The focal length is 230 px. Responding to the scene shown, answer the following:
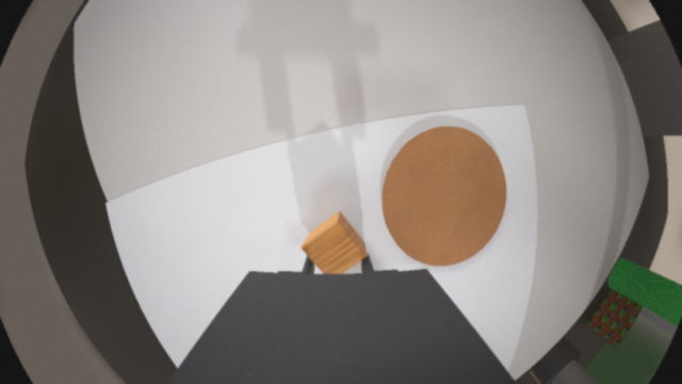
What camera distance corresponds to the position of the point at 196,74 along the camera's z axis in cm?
14.5

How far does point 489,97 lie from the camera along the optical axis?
140mm

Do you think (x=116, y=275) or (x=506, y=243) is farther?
(x=116, y=275)

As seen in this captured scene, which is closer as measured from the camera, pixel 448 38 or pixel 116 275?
pixel 448 38

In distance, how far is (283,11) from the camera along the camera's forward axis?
0.137m

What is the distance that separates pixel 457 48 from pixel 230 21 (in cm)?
19.0

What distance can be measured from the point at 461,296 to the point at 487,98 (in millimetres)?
163

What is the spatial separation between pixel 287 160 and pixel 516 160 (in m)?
0.180

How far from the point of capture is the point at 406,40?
0.452ft

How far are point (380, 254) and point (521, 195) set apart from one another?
0.130 meters

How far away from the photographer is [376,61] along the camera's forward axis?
14.1cm

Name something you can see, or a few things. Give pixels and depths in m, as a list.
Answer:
- coaster (443,195): 0.146 m
- block (335,245): 0.127 m

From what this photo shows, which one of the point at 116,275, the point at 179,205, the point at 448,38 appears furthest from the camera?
the point at 116,275

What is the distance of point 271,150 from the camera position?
150 millimetres

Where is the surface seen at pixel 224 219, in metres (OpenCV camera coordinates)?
(-0.090, 0.021, 0.157)

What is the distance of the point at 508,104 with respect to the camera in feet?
0.458

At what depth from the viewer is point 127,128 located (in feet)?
0.498

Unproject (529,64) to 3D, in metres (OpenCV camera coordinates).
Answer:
(0.174, -0.118, 0.133)
